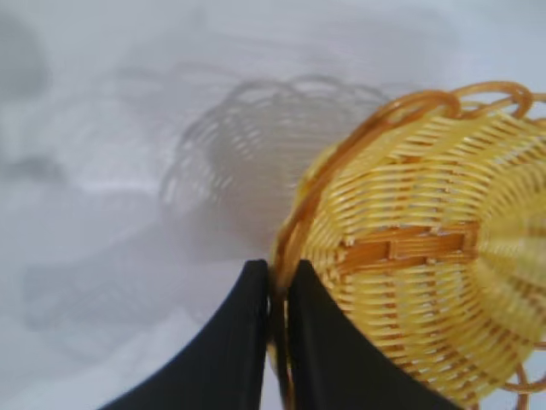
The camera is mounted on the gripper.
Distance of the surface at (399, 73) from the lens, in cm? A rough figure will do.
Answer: About 22 cm.
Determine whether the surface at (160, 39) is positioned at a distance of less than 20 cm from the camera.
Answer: yep
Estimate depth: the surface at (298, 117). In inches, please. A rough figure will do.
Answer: Roughly 7 in from the viewpoint.
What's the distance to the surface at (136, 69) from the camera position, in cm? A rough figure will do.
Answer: Maybe 15 cm.
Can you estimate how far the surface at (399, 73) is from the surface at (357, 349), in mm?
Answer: Estimated: 170 mm.
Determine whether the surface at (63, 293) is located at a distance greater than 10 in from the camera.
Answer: nope
